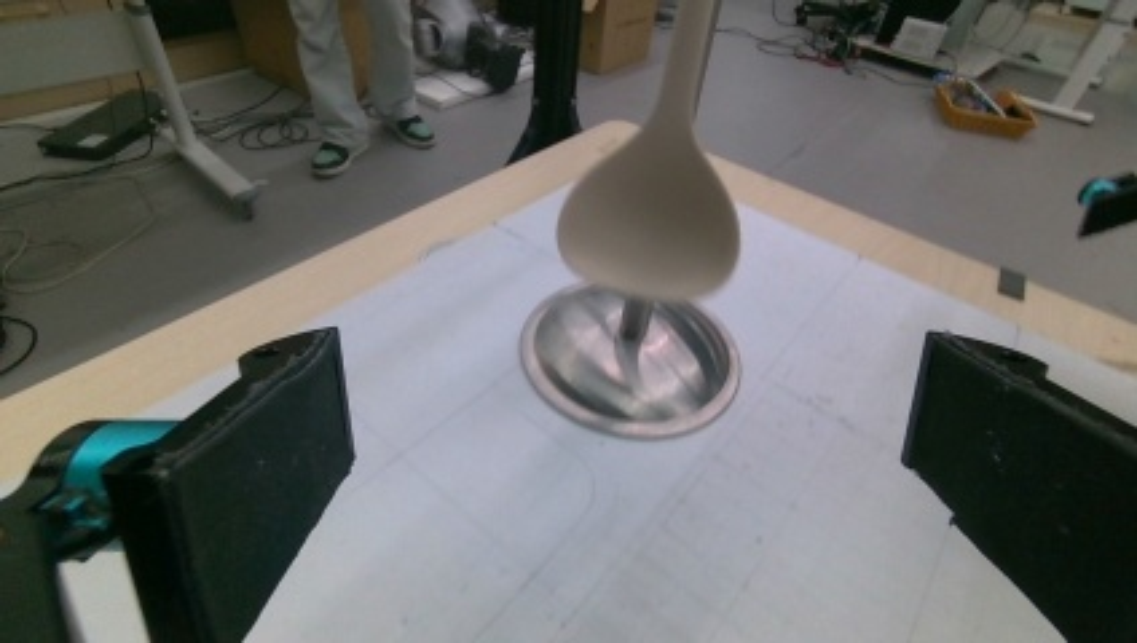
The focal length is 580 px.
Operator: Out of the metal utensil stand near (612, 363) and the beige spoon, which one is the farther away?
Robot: the metal utensil stand
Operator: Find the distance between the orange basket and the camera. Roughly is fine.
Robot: 95 in
